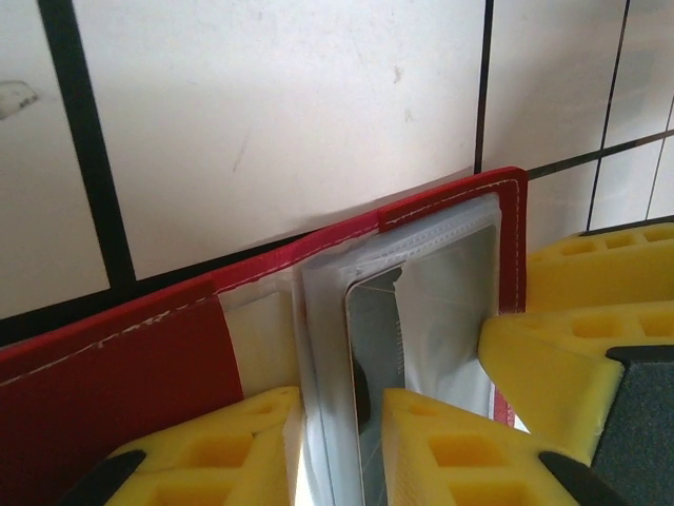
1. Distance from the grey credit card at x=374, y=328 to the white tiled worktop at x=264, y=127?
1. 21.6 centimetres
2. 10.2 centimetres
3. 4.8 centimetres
3
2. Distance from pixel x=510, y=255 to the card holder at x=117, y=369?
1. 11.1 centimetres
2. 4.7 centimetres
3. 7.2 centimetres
1
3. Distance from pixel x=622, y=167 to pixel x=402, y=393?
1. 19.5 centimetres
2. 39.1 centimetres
1
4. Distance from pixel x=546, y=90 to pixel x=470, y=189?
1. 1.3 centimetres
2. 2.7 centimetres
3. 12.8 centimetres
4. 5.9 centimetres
4
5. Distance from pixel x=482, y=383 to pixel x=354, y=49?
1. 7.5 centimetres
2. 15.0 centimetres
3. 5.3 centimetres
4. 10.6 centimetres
4
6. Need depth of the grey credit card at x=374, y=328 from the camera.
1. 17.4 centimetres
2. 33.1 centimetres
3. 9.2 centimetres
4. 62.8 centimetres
3
